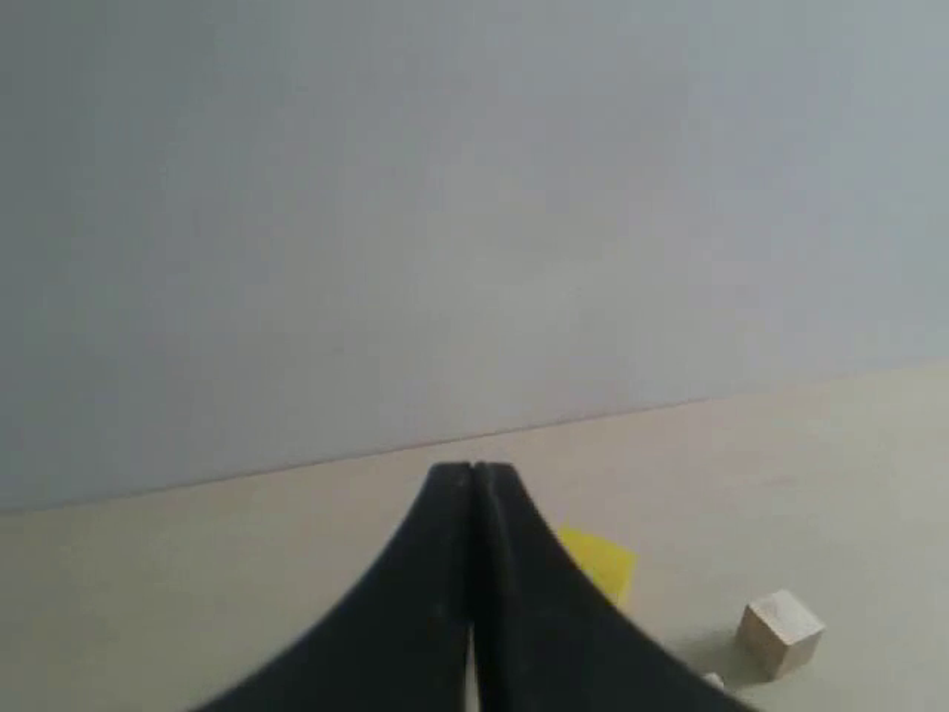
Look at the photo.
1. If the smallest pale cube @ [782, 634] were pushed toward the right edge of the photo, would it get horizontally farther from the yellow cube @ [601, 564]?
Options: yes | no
yes
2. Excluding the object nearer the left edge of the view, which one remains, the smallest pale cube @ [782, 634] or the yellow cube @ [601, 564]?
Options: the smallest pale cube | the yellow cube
the smallest pale cube
